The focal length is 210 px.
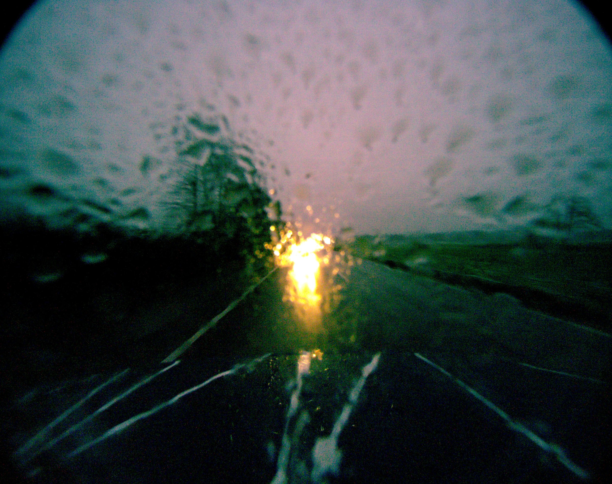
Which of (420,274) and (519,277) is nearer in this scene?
(420,274)

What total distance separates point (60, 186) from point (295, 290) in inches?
329

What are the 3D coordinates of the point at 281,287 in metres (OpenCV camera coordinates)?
(-0.96, 1.60, 7.95)

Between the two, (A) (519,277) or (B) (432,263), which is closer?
(A) (519,277)

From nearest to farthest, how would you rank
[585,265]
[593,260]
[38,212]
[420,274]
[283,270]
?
[38,212]
[420,274]
[283,270]
[585,265]
[593,260]

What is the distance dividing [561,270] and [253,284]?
25.6 meters

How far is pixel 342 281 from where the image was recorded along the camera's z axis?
895cm

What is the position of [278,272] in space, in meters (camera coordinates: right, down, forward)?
(-1.61, 1.58, 12.03)

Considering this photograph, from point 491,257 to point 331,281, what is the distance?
3483cm

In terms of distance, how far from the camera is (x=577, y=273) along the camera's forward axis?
16444mm

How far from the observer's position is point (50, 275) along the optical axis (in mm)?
6097

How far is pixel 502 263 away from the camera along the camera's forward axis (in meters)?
23.6

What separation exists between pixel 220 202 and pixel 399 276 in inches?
1045

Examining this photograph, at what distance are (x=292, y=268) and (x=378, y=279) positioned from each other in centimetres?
588

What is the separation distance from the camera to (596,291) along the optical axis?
10.4m

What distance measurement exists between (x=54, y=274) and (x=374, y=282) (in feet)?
33.0

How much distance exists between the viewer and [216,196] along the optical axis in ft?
80.1

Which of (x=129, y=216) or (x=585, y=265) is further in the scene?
(x=585, y=265)

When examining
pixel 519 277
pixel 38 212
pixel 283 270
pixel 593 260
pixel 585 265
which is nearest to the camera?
pixel 38 212

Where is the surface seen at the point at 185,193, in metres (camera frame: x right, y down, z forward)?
(-12.58, -5.27, 22.19)

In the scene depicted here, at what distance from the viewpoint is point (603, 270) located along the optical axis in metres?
17.7

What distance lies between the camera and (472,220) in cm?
206

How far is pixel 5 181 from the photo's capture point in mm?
5208
